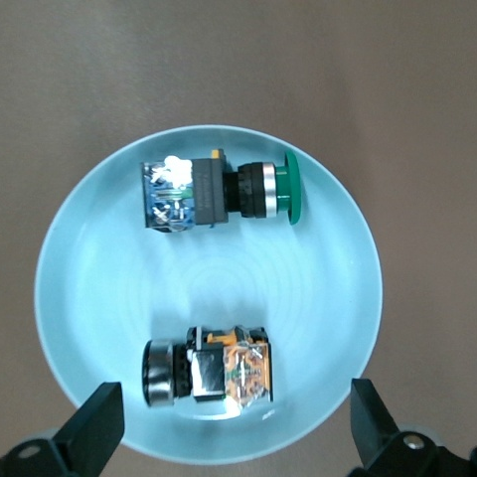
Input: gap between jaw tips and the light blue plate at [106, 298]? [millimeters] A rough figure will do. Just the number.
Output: 99
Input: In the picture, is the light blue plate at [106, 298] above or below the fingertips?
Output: above
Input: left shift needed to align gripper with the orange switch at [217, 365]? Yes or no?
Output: yes
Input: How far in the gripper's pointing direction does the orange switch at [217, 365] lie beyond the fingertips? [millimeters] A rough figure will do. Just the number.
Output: 32
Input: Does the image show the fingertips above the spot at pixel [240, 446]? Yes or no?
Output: yes
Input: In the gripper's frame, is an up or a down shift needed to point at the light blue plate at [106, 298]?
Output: up
